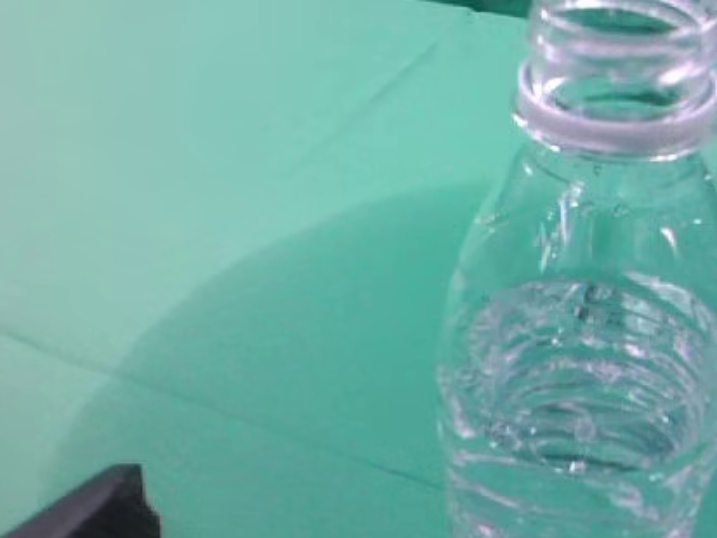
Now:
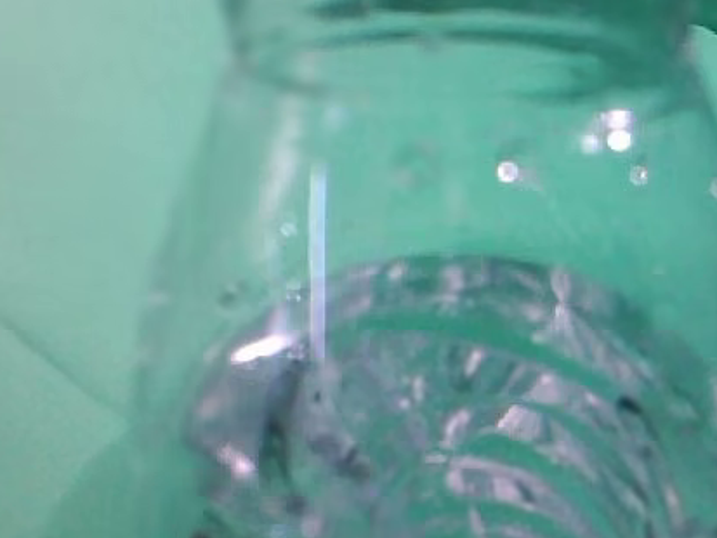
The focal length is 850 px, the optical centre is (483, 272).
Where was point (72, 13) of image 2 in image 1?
[0, 90]
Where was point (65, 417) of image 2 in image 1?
[58, 381]
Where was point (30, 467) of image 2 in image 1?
[37, 419]
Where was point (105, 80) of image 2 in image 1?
[40, 137]
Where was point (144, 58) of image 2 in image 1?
[71, 115]
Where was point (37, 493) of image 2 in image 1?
[47, 435]
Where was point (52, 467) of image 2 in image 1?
[56, 416]
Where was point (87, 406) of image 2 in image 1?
[75, 371]
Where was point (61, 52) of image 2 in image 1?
out of view
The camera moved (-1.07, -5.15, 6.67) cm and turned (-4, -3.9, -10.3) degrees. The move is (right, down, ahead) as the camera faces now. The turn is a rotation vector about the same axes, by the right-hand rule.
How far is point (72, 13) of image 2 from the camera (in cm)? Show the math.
In image 1: (0, 90)
Lens distortion: small
Corrected for the turn = (0, 90) rotated by (4, 3.9, 10.3) degrees = (109, -43)
Parallax in y = -43 - 13 = -56 px
Pixels from centre = -43 - 272 = -315 px
Depth = (focal length × move down - pixels from centre × move ahead) / parallax = (850 × (-5.15) - (-315) × 6.67) / (-56) = (-4377.5 - (-2101.05)) / (-56) = -2276.45 / (-56) = 40.7 cm
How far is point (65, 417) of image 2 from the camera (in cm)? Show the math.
In image 1: (58, 381)
Lens distortion: small
Corrected for the turn = (58, 381) rotated by (4, 3.9, 10.3) degrees = (122, 249)
Parallax in y = 249 - 417 = -168 px
Pixels from centre = 249 - 272 = -23 px
Depth = (focal length × move down - pixels from centre × move ahead) / parallax = (850 × (-5.15) - (-23) × 6.67) / (-168) = (-4377.5 - (-153.41)) / (-168) = -4224.09 / (-168) = 25.1 cm
